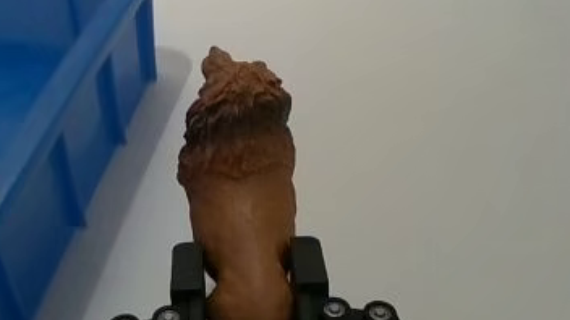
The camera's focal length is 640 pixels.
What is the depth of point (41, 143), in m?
0.187
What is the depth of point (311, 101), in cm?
31.4
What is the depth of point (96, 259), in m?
0.239
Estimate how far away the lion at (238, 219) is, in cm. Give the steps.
Real size ≈ 2.7 cm
Endpoints: (190, 221), (295, 218)
Size in pixels = √((295 - 190)² + (221 - 218)²) = 105 px
Distance = focal length · real size / size in pixels = 640 · 2.7 / 105 = 16.5 cm
